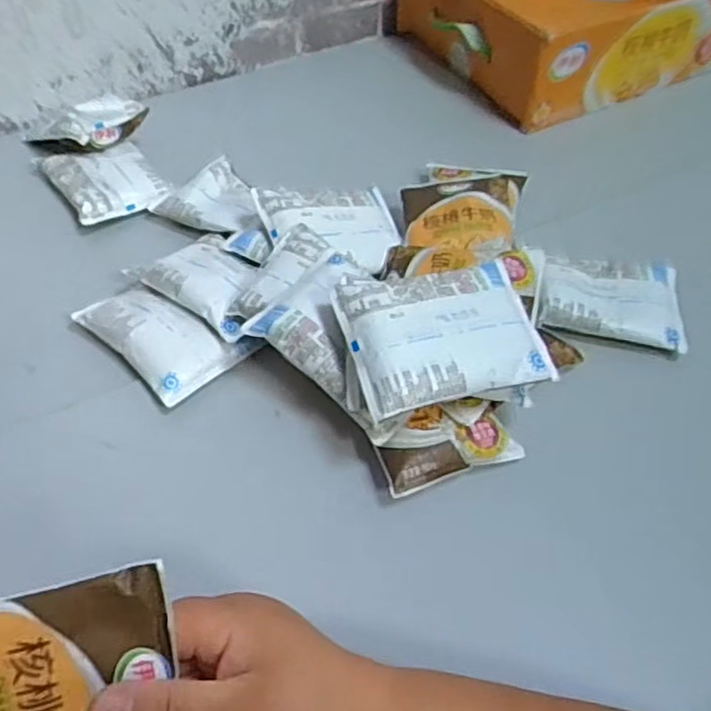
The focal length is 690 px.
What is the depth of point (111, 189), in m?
0.65
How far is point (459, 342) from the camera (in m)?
0.44
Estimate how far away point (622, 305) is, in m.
0.55
